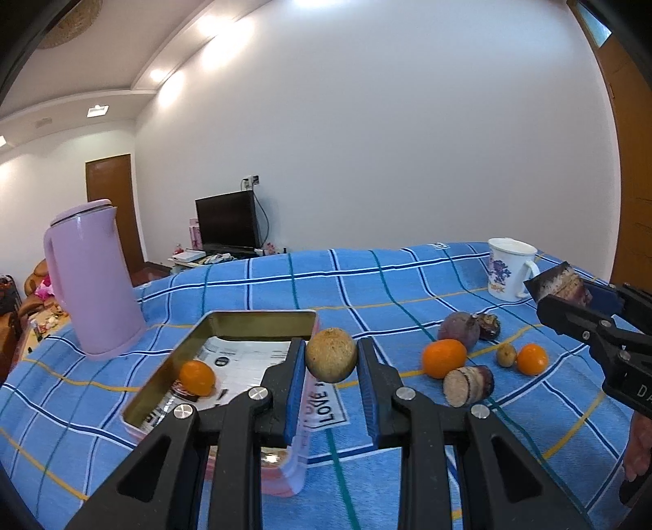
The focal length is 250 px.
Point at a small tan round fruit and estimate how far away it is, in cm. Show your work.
Location: (331, 356)
Opposite edges: (311, 372), (351, 338)
Size in the image = sqrt((351 - 311)^2 + (372 - 338)^2) = 52 px
True size ≈ 2.4 cm
Distance from the camera = focal length * true size / size in the image = 250 * 2.4 / 52 = 11.5 cm
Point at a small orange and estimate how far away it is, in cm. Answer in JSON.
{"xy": [442, 356], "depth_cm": 21.7}
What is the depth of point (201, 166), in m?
2.054
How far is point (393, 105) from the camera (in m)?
1.134
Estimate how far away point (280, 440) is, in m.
0.065
